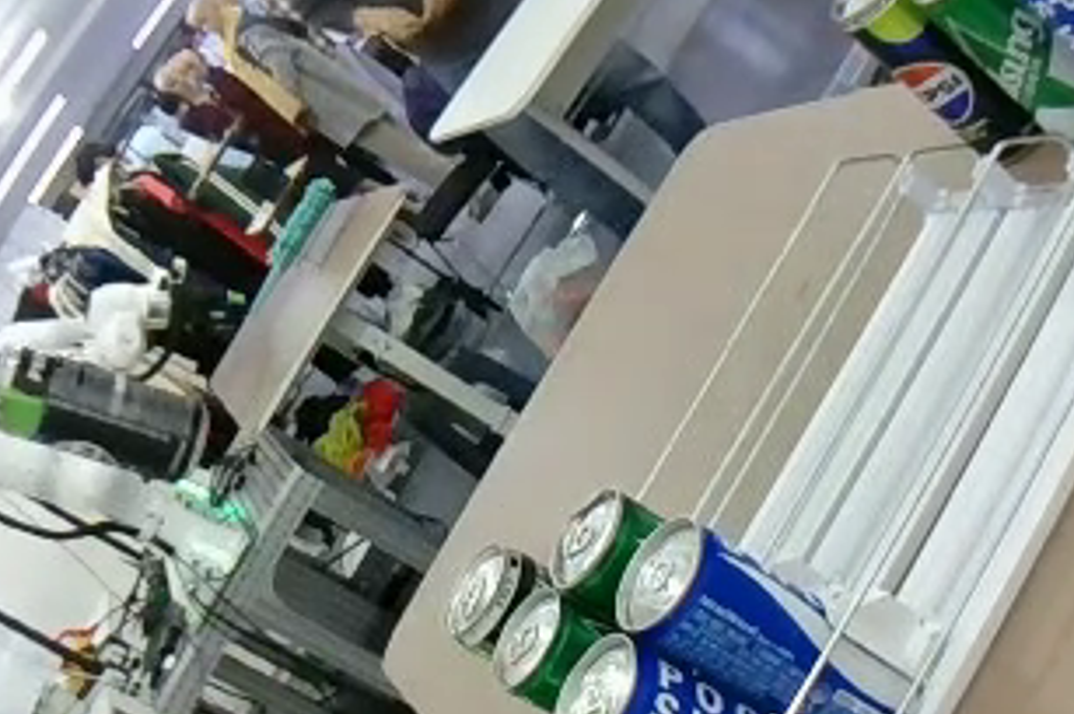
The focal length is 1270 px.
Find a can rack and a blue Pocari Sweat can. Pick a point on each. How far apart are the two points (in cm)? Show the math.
Can rack: at (914, 498), depth ≈ 62.0 cm
Blue Pocari Sweat can: at (697, 600), depth ≈ 48.3 cm
Difference across the image ≈ 12.3 cm
Depth difference = 62.0 - 48.3 = 13.7 cm
Distance = √(difference across the image² + depth difference²) = √(12.3² + 13.7²) = 18.4 cm
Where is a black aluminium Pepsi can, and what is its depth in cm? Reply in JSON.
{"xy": [876, 8], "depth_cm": 64.9}
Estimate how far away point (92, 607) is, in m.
3.291
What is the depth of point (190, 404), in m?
0.774
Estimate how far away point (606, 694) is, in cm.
49.2
